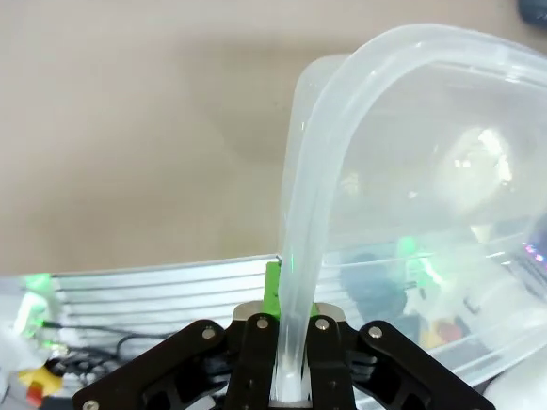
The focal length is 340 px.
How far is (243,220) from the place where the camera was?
12.82 inches

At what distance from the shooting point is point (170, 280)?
501 mm

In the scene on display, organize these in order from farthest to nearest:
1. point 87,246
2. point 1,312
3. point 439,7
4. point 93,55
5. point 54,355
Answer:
point 54,355 > point 1,312 > point 87,246 > point 439,7 > point 93,55

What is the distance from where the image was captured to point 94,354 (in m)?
0.537

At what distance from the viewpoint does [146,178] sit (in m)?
0.284

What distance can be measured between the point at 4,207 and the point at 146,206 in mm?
153

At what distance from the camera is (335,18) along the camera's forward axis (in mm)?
248

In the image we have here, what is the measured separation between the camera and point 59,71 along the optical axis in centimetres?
22.2

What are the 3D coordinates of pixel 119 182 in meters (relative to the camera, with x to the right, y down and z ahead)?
(-0.136, -0.019, 0.280)

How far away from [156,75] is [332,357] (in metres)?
0.238

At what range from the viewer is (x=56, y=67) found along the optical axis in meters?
0.219

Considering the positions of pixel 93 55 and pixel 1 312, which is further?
pixel 1 312

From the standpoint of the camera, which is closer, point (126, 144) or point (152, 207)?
point (126, 144)

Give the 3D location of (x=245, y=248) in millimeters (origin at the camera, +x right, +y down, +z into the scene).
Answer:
(-28, 44, 342)

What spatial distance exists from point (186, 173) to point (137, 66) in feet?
0.333

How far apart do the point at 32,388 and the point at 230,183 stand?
616mm

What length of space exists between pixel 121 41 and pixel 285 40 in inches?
5.10

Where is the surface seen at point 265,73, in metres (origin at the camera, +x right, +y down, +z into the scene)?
(-0.006, -0.106, 0.262)

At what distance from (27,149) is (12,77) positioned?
2.63 inches

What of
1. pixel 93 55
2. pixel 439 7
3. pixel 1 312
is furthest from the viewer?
pixel 1 312

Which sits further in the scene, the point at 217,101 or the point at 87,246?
the point at 87,246

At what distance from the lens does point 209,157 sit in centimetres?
28.8

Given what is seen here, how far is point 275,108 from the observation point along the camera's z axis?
278 mm
